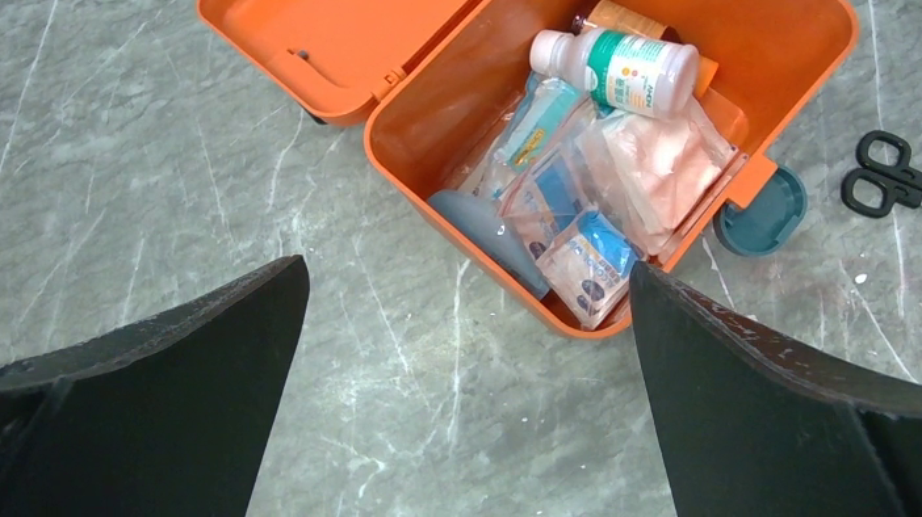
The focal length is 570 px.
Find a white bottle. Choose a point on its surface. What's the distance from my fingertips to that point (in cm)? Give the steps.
Where the fingertips would meet: pixel (466, 272), depth ≈ 14.9 cm
White bottle: pixel (636, 71), depth ≈ 32.4 cm
Forward = object depth - fingertip depth = 32.4 - 14.9 = 17.5 cm
Right of the fingertips ≈ 9.0 cm
Down from the fingertips ≈ -9.4 cm
Distance = √(forward² + right² + down²) = √(17.5² + 9.0² + (-9.4)²) = 21.8 cm
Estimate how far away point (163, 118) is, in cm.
42.8
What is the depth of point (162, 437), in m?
0.084
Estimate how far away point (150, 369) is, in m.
0.081
